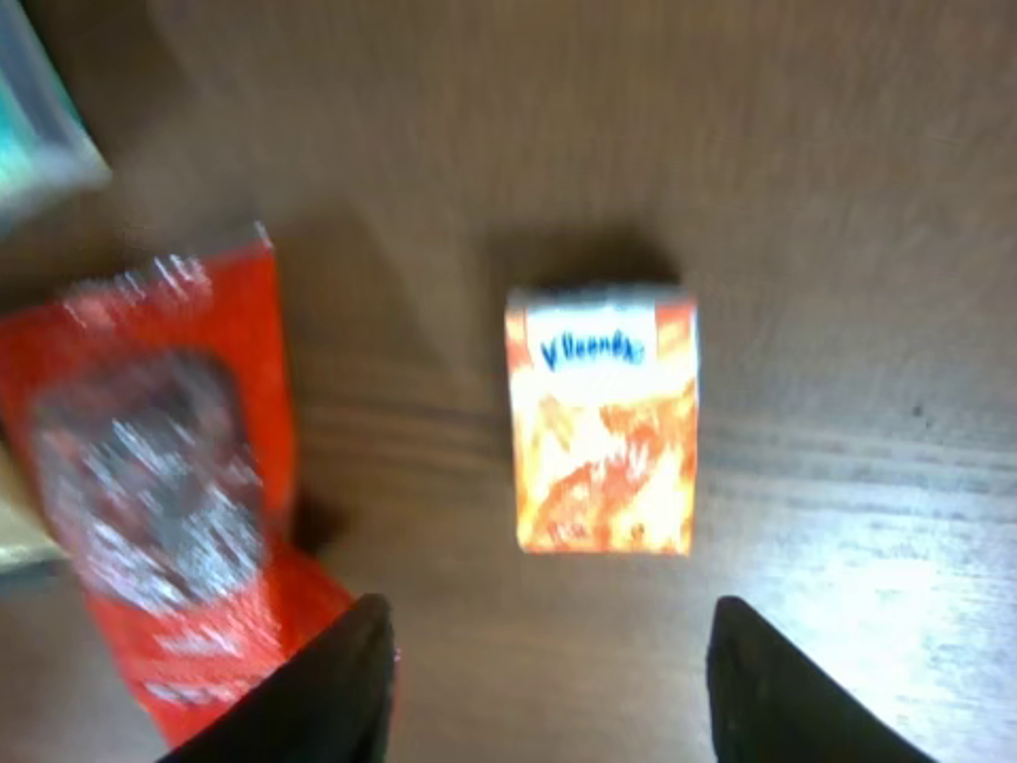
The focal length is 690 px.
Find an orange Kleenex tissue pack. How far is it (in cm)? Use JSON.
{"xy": [602, 346], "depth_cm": 18.0}
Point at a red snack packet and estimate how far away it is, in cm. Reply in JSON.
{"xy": [132, 371], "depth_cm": 19.7}
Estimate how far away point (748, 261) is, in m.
0.206
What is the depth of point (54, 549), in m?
0.214
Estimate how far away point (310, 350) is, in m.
0.227
